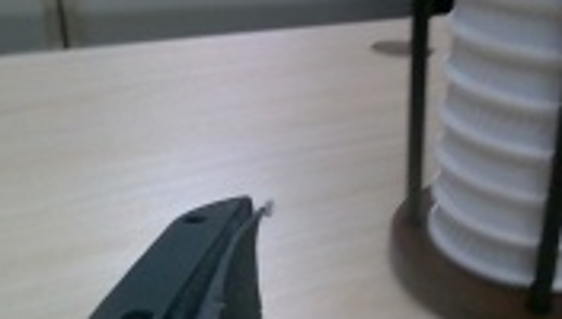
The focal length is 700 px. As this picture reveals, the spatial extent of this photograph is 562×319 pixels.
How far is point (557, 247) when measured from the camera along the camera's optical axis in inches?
7.74

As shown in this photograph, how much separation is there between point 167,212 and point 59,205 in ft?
0.147

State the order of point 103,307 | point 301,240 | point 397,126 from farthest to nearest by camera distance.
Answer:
point 397,126 → point 301,240 → point 103,307

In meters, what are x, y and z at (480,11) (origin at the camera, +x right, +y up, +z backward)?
(0.059, 0.044, -0.201)

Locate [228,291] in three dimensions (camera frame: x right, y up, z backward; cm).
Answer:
(-0.6, -1.6, -8.7)

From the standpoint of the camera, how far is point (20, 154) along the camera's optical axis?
1.148 feet

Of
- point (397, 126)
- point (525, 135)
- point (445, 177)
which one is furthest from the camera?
point (397, 126)

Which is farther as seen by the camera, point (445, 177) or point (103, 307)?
point (445, 177)

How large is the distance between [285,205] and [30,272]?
101mm

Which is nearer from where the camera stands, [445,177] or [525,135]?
[525,135]

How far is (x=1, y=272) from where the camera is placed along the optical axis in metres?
0.257

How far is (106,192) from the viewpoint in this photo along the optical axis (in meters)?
0.312

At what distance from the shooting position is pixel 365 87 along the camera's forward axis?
0.443 m

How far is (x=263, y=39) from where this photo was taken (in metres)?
0.545

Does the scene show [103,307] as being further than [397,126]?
No

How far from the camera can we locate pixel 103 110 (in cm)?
40.4

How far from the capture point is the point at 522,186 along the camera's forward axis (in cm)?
20.5

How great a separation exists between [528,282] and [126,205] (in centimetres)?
16.9

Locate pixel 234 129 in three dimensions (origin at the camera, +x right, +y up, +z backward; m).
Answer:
(-0.023, 0.015, -0.378)

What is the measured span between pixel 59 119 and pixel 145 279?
0.327 m

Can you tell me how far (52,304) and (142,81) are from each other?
0.765 feet

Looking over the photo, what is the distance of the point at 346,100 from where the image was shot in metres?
0.421

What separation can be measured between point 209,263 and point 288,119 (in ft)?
1.011
